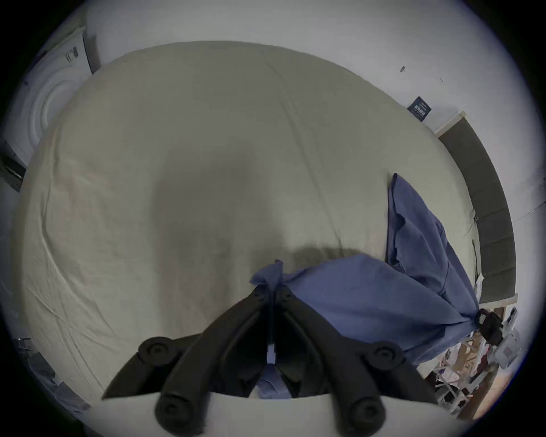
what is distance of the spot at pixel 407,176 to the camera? 26.6 cm.
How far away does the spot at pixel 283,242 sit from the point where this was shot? 16.1 cm.
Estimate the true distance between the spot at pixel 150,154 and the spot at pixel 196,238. 12.6 cm.
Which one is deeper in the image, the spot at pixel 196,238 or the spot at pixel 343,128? The spot at pixel 343,128.
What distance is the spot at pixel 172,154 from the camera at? 15.8 cm.
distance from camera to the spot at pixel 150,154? 15.1 cm.
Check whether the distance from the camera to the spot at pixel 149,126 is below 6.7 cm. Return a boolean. False
